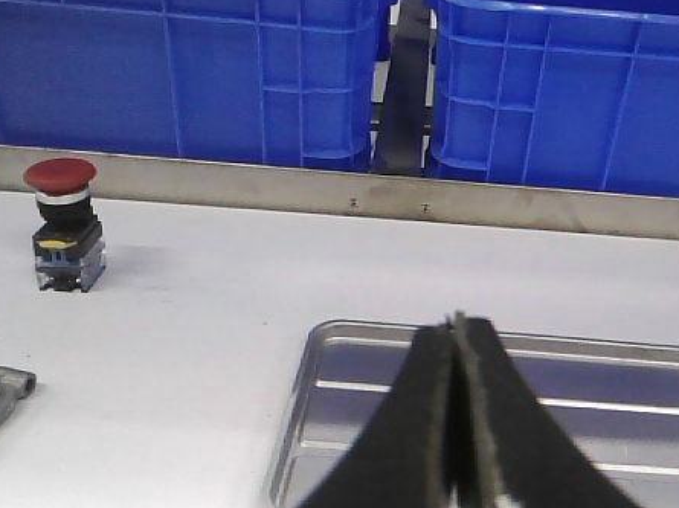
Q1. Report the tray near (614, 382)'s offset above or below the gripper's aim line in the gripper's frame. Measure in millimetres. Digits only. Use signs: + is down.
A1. 191

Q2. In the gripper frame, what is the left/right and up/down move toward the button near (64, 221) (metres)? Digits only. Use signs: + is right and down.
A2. -0.232, 0.116

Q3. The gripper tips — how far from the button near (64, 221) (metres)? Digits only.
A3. 0.409

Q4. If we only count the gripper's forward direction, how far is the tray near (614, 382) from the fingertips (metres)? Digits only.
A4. 0.263

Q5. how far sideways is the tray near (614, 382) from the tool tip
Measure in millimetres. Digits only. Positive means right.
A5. 94

